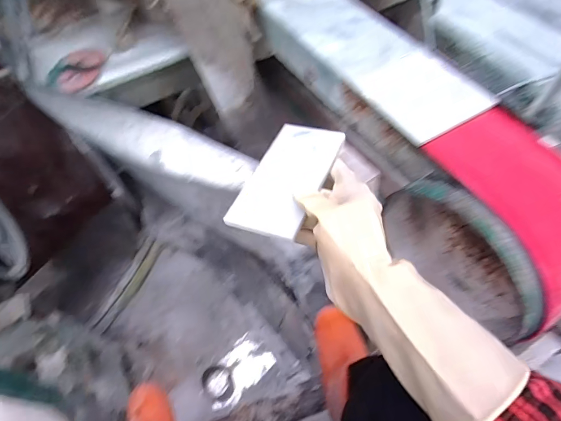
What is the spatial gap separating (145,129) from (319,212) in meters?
0.465

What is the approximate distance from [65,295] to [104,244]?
19.8cm

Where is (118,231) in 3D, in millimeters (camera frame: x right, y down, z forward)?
(-570, 73, 1264)

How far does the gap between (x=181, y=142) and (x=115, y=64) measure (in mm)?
222

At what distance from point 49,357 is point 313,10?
817mm

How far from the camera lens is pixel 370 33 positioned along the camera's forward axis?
0.599 metres

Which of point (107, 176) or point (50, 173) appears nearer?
point (50, 173)

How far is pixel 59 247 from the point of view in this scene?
1.231 meters

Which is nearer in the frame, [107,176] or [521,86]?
[521,86]

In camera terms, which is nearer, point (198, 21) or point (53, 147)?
point (198, 21)

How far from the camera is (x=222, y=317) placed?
3.706 feet

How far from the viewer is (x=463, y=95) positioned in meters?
0.557

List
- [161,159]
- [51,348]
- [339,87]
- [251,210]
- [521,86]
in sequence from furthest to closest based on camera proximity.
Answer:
1. [521,86]
2. [51,348]
3. [161,159]
4. [339,87]
5. [251,210]

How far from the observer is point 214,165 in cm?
61.4

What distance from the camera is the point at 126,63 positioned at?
2.284 ft

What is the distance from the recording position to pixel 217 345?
3.386 feet

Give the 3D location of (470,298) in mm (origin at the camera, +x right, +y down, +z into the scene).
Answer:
(328, 152, 621)

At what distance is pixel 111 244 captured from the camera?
124.6cm

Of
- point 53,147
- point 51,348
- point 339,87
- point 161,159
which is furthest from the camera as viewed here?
point 53,147

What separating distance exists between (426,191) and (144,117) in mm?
492

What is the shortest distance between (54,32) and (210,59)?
0.368 m

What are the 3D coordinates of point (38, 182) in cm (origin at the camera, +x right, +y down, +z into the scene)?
(-73.5, -8.5, 109.3)

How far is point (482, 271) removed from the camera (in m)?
0.590
